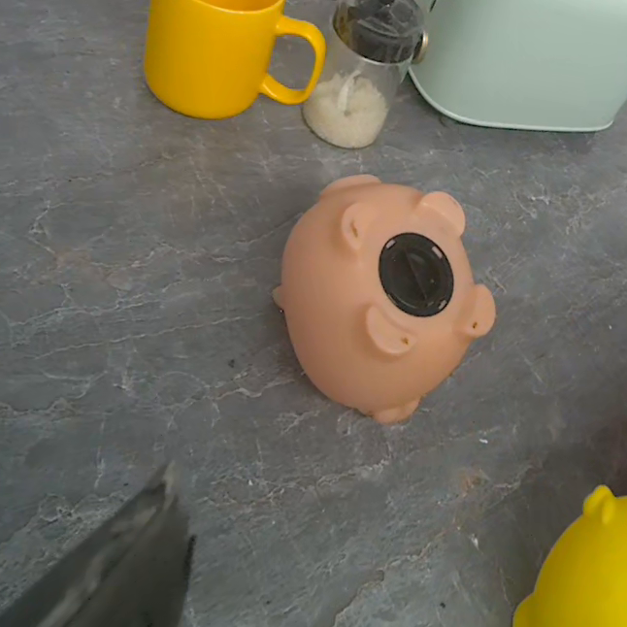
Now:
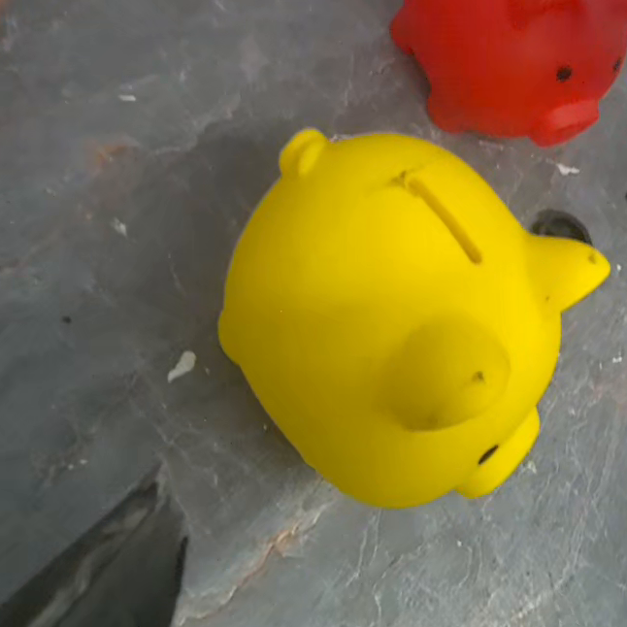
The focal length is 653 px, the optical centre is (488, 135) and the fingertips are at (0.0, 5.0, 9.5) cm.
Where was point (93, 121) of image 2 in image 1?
[464, 455]
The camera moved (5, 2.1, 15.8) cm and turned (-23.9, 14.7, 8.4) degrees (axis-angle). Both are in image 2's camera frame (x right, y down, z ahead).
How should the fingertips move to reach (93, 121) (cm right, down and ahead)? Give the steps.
Match in image 1: (464, 455)
Lens distortion: small
Without the rotation = (464, 455) rotated by (23.9, -14.7, -8.4) degrees = (326, 177)
Shift in x = 326 − 93 = 233 px
Pixels from centre = 326 − 488 = -162 px
Depth = (focal length × move right − pixels from centre × move ahead) / shift = (653 × 5 − (-162) × 15.8) / 233 = (3265 − (-2559.6)) / 233 = 5824.6 / 233 = 25.0 cm
Right of the camera = (x − centre x) × depth / focal length = (93 − 488) × 25.0 / 653 = -15.1 cm
Down from the camera = (y − centre y) × depth / focal length = (121 − 135) × 25.0 / 653 = -0.5 cm
Offset = (right, down, depth) − fingertips = (-15.1, -0.5, 25.0) − (0.0, 5.0, 9.5) = (-15.1, -5.5, 15.5) cm
If I closed now, would that point be between the fingertips? no
